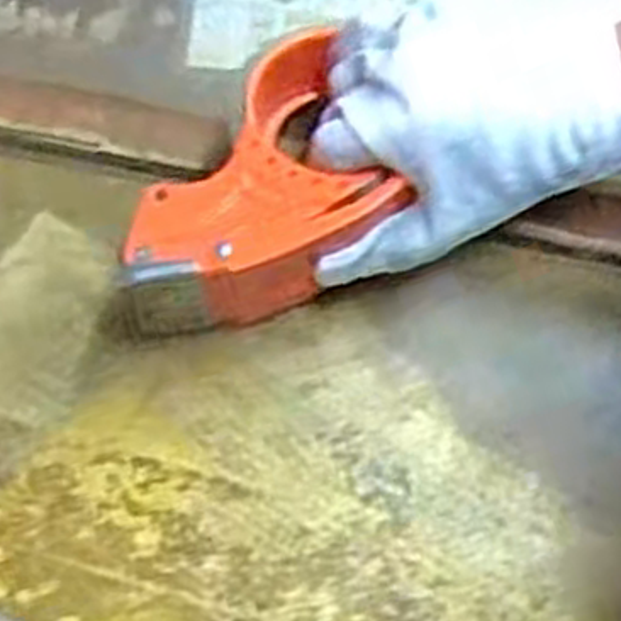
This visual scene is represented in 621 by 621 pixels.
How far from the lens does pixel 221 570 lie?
49.9cm

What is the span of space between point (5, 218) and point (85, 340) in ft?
0.247

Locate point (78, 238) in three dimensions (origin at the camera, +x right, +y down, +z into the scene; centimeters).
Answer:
(-10.8, -3.4, 56.8)

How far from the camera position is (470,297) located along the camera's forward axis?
0.547 metres

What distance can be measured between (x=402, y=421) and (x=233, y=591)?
0.100 metres

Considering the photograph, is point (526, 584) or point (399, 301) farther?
point (399, 301)

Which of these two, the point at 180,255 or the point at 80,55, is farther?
the point at 80,55

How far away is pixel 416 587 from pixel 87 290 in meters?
0.197

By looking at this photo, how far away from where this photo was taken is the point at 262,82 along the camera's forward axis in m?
0.545

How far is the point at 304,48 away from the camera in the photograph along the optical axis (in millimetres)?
540

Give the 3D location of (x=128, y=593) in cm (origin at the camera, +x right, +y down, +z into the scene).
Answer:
(-7.3, 11.2, 49.6)

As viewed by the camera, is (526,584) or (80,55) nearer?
(526,584)

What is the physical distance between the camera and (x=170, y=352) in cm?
54.0

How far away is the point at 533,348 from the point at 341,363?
8.5cm

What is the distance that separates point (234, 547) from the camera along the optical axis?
0.502 meters

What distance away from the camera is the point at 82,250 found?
56.6 cm

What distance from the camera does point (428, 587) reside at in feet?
1.625

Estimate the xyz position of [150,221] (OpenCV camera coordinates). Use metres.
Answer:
(-0.066, -0.037, 0.500)

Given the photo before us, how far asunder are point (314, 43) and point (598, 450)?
0.218 m

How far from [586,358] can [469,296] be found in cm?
5.9

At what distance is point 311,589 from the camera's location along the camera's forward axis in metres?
0.495
